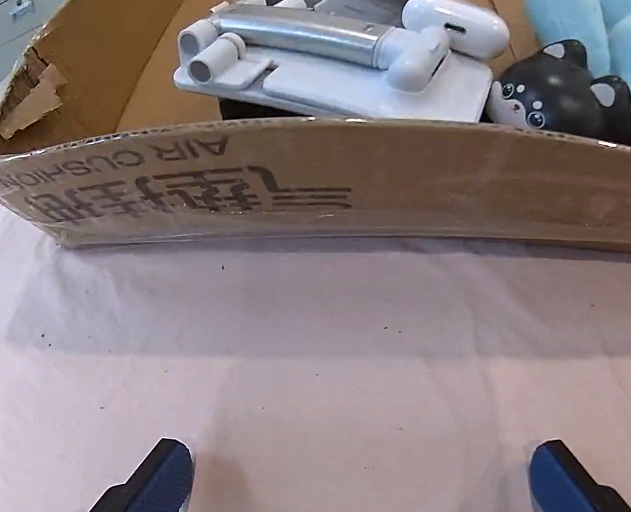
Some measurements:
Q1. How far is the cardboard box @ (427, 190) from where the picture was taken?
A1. Roughly 5.1 in.

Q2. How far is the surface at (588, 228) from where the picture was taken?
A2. Roughly 5.4 in.

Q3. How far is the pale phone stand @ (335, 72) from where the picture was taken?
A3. Roughly 5.0 in.

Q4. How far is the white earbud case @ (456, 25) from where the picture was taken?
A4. Roughly 5.1 in.

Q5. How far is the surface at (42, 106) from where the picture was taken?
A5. Roughly 6.5 in.

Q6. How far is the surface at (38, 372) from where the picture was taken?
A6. Roughly 5.7 in.

